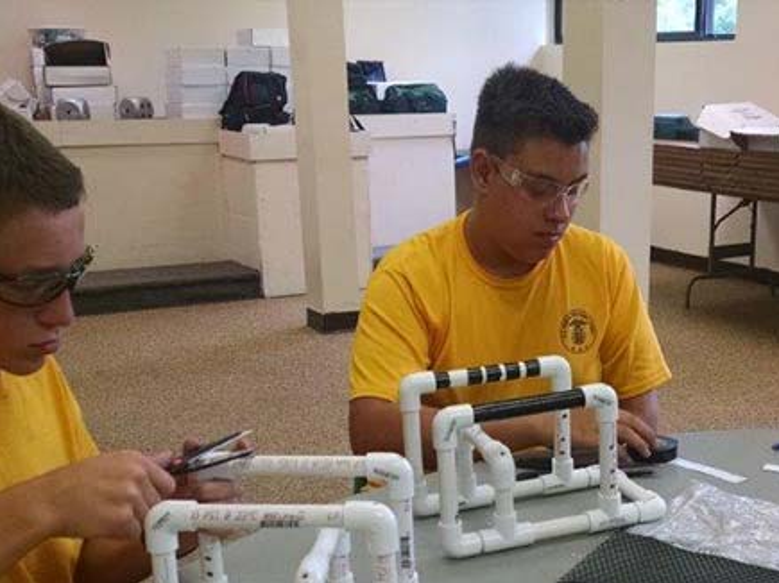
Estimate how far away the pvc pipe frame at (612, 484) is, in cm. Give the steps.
Edges: (441, 549), (667, 504)
Physical size ≈ 29.7 cm
Apparent size = √((667 - 441)² + (549 - 504)²) = 230 px
Focal length ≈ 1080 px
Distance = focal length × physical size / apparent size = 1080 × 29.7 / 230 = 139.5 cm
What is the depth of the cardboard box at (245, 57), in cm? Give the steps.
Edges: (225, 59), (271, 58)
Physical size ≈ 27.7 cm
Apparent size = √((271 - 225)² + (59 - 58)²) = 46 px
Distance = focal length × physical size / apparent size = 1080 × 27.7 / 46 = 650.3 cm
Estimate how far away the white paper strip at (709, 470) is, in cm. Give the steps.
Edges: (673, 460), (743, 481)
Physical size ≈ 11.2 cm
Apparent size = √((743 - 673)² + (481 - 460)²) = 73 px
Distance = focal length × physical size / apparent size = 1080 × 11.2 / 73 = 165.7 cm
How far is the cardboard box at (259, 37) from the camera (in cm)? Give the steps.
Edges: (236, 37), (288, 38)
Physical size ≈ 32.3 cm
Apparent size = √((288 - 236)² + (38 - 37)²) = 52 px
Distance = focal length × physical size / apparent size = 1080 × 32.3 / 52 = 670.8 cm
